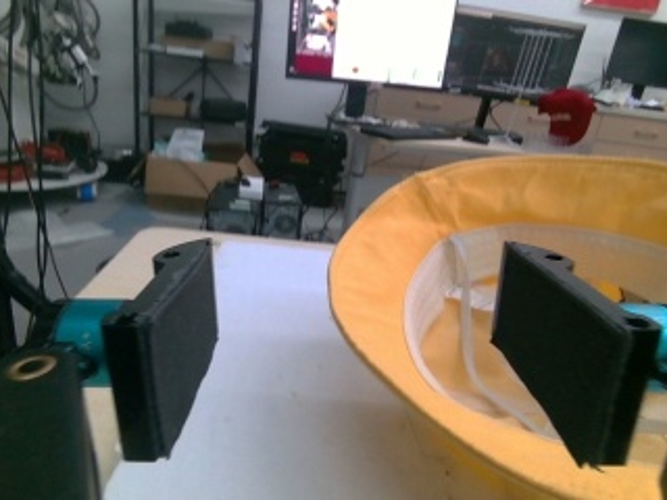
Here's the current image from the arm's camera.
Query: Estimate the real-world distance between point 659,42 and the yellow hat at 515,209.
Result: 352.1 cm
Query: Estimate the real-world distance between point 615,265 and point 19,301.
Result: 120.1 cm
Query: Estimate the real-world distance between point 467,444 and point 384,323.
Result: 7.9 cm
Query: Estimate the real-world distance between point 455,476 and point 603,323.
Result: 16.4 cm
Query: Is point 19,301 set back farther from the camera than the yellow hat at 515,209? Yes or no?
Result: yes
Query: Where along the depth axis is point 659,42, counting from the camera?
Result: 292.2 cm
